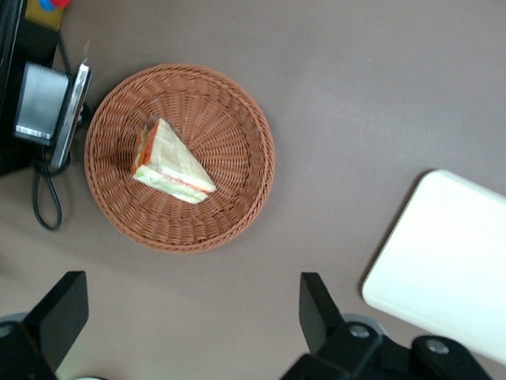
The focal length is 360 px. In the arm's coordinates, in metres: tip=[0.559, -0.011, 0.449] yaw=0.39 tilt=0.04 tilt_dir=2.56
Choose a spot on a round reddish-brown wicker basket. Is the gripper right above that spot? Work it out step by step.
Round reddish-brown wicker basket: pixel (230, 119)
Where the gripper would land: (220, 157)
Offset right in the image ≈ 0.018 m
Offset up in the image ≈ 0.062 m
Image right, in the arm's axes = (cos(yaw), sin(yaw)) = (cos(0.39), sin(0.39)) = (0.925, 0.380)
Image up, in the arm's axes = (-sin(yaw), cos(yaw)) = (-0.380, 0.925)
Move = offset right · image right + offset up · image up = 0.018 · (0.925, 0.380) + 0.062 · (-0.380, 0.925) = (-0.007, 0.064) m
New position = tip + move = (0.559, -0.011) + (-0.007, 0.064) = (0.552, 0.053) m
Distance to move = √((-0.007)² + 0.064²) = 0.064 m
Lined up (within 0.02 m)? 0.064 ≥ 0.02, so no
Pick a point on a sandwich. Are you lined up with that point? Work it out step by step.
Sandwich: pixel (170, 165)
Where the gripper would land: (220, 157)
Offset right in the image ≈ -0.067 m
Offset up in the image ≈ 0.000 m
Image right, in the arm's axes = (cos(yaw), sin(yaw)) = (cos(0.39), sin(0.39)) = (0.925, 0.380)
Image up, in the arm's axes = (-sin(yaw), cos(yaw)) = (-0.380, 0.925)
Move = offset right · image right + offset up · image up = -0.067 · (0.925, 0.380) + 0.000 · (-0.380, 0.925) = (-0.062, -0.025) m
New position = tip + move = (0.559, -0.011) + (-0.062, -0.025) = (0.497, -0.036) m
Distance to move = √((-0.062)² + (-0.025)²) = 0.067 m
Lined up (within 0.02 m)? 0.067 ≥ 0.02, so no
